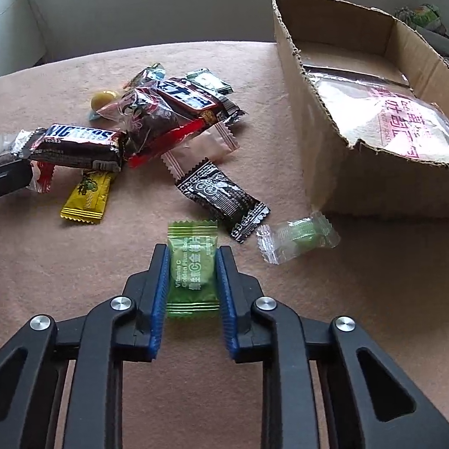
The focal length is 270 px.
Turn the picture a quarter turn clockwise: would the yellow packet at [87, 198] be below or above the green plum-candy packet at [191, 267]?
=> above
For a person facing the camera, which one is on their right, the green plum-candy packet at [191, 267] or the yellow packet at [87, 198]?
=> the yellow packet
